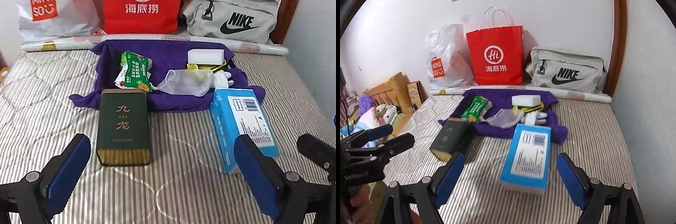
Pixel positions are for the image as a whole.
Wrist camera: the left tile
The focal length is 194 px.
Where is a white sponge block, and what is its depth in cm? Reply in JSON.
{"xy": [209, 56], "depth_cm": 42.4}
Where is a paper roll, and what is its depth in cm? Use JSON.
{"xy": [64, 45], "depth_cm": 49.0}
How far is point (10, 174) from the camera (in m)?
0.237
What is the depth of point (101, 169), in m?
0.283
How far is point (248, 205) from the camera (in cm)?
25.4
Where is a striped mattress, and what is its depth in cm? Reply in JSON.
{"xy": [39, 116], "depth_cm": 33.9}
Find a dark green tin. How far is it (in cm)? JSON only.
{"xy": [124, 125], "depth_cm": 27.9}
